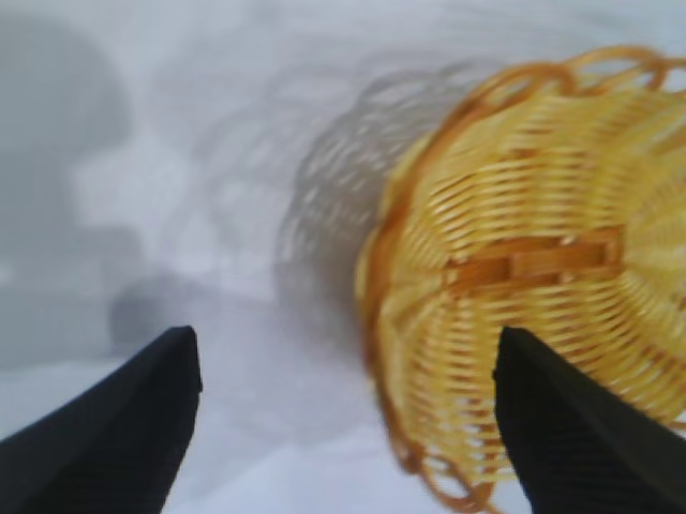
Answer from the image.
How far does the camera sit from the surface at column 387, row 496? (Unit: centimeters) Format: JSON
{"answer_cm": 18.2}

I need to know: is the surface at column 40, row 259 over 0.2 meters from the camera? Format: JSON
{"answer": false}

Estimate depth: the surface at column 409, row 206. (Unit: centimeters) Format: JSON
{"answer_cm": 15.7}

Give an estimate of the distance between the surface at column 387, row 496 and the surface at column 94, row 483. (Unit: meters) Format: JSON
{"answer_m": 0.126}

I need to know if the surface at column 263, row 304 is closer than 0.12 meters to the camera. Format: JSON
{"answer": false}

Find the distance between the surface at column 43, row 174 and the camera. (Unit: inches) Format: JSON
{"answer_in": 4.9}

